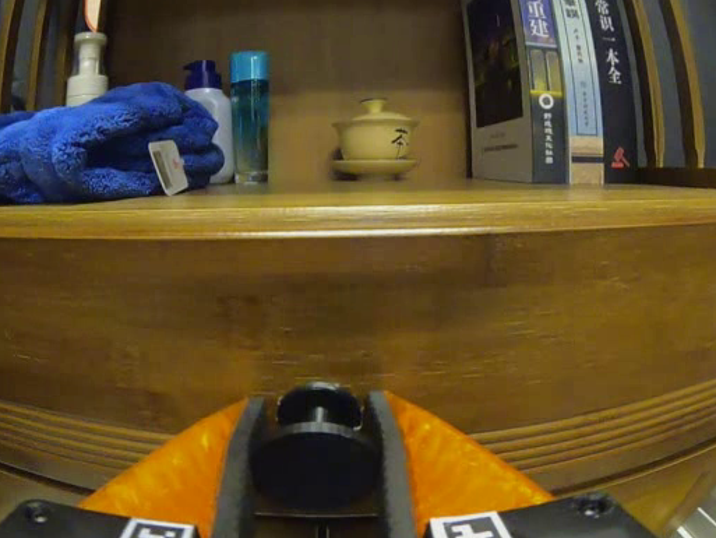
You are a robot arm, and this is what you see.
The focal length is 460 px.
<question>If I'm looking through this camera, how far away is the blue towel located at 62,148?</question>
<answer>It's 171 millimeters away.</answer>
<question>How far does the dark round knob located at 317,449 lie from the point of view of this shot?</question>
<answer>Maybe 114 millimeters.</answer>
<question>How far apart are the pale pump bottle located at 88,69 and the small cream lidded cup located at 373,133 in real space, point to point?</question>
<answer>My estimate is 307 millimeters.</answer>
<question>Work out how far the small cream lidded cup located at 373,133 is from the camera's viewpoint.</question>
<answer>About 409 millimeters.</answer>
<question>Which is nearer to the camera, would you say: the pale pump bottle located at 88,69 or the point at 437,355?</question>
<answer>It's the point at 437,355.</answer>
